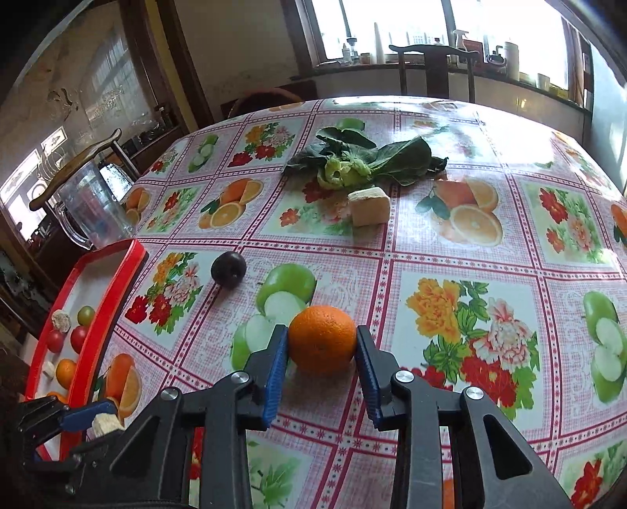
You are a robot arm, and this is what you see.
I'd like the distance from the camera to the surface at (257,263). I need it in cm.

around 18.9 centimeters

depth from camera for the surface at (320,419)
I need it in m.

around 0.106 meters

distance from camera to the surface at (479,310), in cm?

around 12.3 centimeters

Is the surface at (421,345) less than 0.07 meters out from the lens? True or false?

false

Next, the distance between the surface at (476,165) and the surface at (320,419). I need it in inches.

around 10.5 inches

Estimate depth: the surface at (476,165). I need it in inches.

around 7.8 inches

